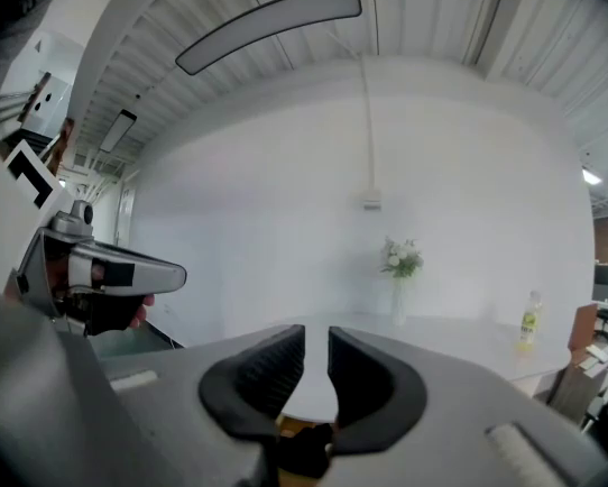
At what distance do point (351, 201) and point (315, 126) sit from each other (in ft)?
1.841

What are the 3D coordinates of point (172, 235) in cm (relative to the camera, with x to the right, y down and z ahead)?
(-122.2, -7.9, 136.4)

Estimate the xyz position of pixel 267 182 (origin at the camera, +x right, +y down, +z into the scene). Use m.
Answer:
(-0.232, -0.385, 1.025)

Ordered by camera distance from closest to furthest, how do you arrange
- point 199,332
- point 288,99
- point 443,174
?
point 443,174 → point 288,99 → point 199,332

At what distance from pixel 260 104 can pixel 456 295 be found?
182.4 centimetres

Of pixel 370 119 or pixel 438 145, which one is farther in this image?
pixel 370 119

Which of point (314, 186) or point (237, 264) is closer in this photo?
point (314, 186)

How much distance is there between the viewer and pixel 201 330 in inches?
46.05

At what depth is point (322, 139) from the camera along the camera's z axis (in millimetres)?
921

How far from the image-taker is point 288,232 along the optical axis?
950 mm

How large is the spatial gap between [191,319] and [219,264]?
611 millimetres

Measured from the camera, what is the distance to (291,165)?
97.8 centimetres

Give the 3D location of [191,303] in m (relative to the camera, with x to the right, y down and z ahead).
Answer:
(-0.933, 0.488, 1.220)

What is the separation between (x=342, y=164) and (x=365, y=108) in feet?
1.410

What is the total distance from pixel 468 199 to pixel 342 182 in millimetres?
680

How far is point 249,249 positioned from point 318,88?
1.235 metres

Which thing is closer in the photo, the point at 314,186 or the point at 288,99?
the point at 314,186

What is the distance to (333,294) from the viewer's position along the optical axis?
84.0cm

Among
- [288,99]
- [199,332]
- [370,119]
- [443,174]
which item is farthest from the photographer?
[199,332]

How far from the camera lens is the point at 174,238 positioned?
134.5cm

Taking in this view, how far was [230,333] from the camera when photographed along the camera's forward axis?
3.483ft

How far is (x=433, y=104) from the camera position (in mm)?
692

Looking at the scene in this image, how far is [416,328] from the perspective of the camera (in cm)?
65.1
